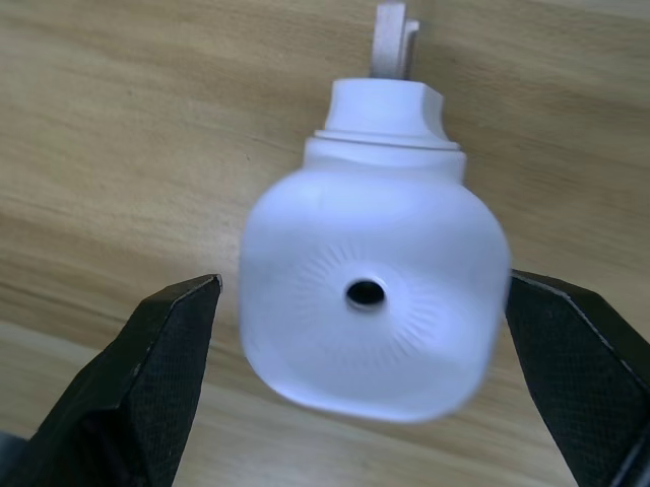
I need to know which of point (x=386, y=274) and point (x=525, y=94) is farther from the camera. Point (x=525, y=94).
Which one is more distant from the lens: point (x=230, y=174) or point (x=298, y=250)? Point (x=230, y=174).
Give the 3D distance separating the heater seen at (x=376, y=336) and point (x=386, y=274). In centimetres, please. Approx. 1.4 centimeters.
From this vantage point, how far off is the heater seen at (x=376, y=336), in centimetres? Approx. 8.2 centimeters.
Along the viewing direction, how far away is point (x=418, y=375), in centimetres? Approx. 8.0 centimeters.
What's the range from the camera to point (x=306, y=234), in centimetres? Approx. 7.7 centimeters.
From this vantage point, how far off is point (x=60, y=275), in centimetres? Approx. 14.7 centimeters.
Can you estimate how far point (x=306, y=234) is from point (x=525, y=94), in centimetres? Approx. 8.0 centimeters.
